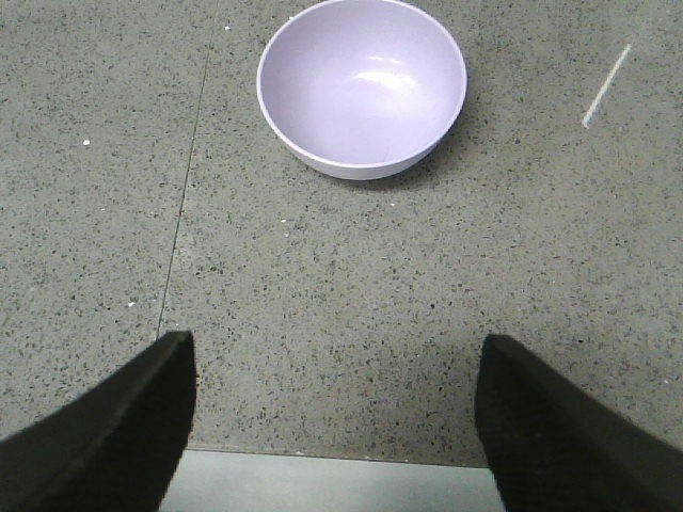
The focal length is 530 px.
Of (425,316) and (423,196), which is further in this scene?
(423,196)

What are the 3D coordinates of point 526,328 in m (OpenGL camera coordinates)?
(0.114, -0.056, -0.334)

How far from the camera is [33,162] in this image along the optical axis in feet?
1.29

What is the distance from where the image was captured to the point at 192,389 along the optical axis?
0.380 ft

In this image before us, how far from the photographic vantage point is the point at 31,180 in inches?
15.23

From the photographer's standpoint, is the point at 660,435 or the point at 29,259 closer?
the point at 660,435

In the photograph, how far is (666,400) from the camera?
1.034 feet

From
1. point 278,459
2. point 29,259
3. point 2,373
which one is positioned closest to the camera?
point 278,459

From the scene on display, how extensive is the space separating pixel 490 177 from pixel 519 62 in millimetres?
105

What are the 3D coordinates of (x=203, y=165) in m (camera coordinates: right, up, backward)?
(-0.102, 0.053, -0.386)

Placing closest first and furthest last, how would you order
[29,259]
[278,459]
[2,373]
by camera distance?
1. [278,459]
2. [2,373]
3. [29,259]

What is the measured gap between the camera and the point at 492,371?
0.369 feet

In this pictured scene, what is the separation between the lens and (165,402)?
100mm

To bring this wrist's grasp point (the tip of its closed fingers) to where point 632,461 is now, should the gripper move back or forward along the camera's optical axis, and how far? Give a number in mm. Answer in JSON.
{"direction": "back", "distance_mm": 49}

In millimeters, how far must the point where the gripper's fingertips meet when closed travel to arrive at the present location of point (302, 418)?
214

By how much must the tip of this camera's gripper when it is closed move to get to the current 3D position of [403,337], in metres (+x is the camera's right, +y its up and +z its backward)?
(0.038, -0.032, -0.213)

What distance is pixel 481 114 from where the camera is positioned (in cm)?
39.3

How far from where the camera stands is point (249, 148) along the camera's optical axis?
0.39m

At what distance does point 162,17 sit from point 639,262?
40.6 centimetres

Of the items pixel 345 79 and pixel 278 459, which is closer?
pixel 278 459

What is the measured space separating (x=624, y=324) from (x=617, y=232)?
6.3 cm

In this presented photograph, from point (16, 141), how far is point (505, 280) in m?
0.37

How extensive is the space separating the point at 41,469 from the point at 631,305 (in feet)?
1.14

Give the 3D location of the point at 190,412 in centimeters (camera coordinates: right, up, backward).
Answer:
(-3.3, -3.7, -11.5)

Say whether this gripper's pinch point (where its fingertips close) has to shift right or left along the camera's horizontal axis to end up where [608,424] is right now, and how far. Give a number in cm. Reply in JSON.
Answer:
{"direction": "right", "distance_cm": 4.1}

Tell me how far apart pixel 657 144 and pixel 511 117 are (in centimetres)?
10.2

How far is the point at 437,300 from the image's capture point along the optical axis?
1.123 feet
